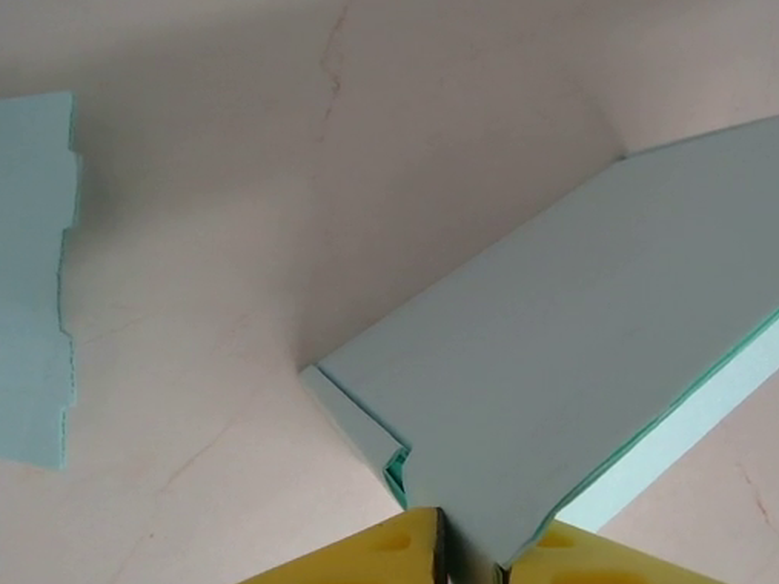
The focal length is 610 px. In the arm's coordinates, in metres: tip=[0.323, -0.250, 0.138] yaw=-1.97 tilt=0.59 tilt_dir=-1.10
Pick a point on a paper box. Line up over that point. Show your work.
Paper box: at (632, 317)
Going straight down, the gripper lands at: (473, 539)
Offset right in the image ≈ 0.034 m
Offset up in the image ≈ 0.034 m
Image right, in the arm's axes = (cos(yaw), sin(yaw)) = (cos(-1.97), sin(-1.97)) = (-0.389, -0.921)
Image up, in the arm's axes = (-sin(yaw), cos(yaw)) = (0.921, -0.389)
Move = offset right * image right + offset up * image up = 0.034 * (-0.389, -0.921) + 0.034 * (0.921, -0.389) = (0.018, -0.045) m
Goal = tip + move = (0.323, -0.250) + (0.018, -0.045) = (0.341, -0.295) m
Length of the move = sqrt(0.018^2 + (-0.045)^2) = 0.048 m
Lined up before the move (within 0.02 m)? 0.048 >= 0.02, so no
